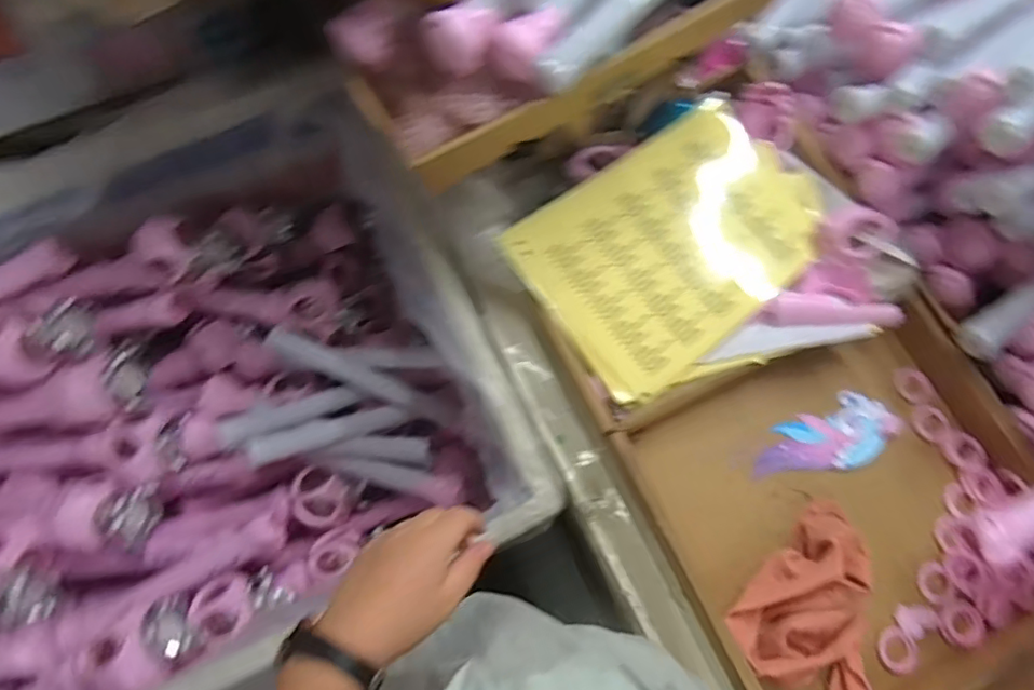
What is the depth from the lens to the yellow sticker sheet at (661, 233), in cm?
68.5
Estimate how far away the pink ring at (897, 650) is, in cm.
61.3
